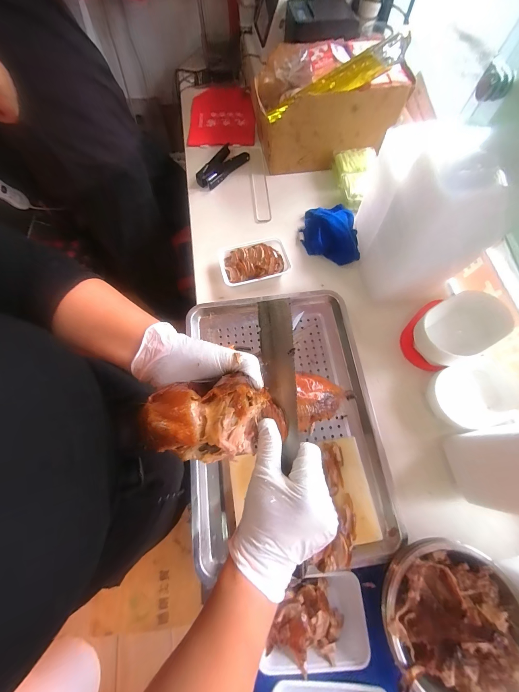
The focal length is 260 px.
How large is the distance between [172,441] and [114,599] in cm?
133.1

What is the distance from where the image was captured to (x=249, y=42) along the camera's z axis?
81.5cm

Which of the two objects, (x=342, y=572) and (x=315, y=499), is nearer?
(x=315, y=499)

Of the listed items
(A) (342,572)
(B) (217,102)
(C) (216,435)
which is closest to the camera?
(C) (216,435)

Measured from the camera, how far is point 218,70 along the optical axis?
2.954 ft

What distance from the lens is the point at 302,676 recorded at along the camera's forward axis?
14.47 inches

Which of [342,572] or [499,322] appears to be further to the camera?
[499,322]

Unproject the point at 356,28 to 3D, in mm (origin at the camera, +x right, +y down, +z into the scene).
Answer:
(234, -772, 636)

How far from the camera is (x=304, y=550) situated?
0.771ft

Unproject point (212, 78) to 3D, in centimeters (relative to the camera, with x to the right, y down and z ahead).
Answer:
(-16.5, -93.8, 91.4)

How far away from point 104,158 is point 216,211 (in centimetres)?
29.0

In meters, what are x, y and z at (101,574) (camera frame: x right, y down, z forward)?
(-0.195, 0.282, 0.321)

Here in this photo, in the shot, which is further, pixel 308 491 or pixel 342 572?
pixel 342 572

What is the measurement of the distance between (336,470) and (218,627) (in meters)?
0.285

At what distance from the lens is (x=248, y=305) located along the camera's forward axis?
565 mm

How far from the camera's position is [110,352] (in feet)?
0.922

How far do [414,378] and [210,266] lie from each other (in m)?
0.530

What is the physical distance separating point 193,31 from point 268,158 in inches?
26.95

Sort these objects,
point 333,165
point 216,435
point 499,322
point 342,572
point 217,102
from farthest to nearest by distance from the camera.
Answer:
point 217,102, point 333,165, point 499,322, point 342,572, point 216,435

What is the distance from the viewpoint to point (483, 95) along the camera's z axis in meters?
0.462

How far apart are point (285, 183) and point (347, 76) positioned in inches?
9.68

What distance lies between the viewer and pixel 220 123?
0.838 metres

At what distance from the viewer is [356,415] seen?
1.645ft
